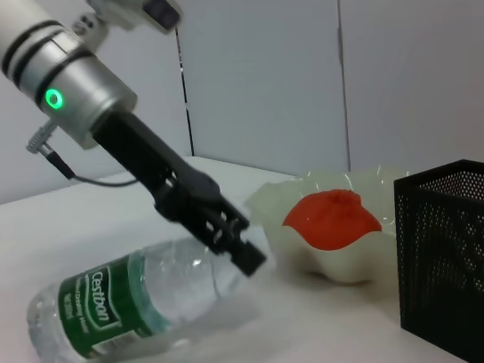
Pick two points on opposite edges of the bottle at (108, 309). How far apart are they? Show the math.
True size: about 15.5 cm
Endpoints: (32, 342), (229, 259)
Size in pixels = sqrt((229 - 32)^2 + (342 - 259)^2) = 214 px
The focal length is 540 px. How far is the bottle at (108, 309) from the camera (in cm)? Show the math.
Distance from the camera = focal length * true size / size in pixels = 540 * 15.5 / 214 = 39.1 cm
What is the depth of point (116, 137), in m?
0.360
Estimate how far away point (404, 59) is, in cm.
61.1
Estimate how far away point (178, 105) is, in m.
1.025
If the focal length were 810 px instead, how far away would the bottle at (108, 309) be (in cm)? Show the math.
Distance from the camera = focal length * true size / size in pixels = 810 * 15.5 / 214 = 58.7 cm
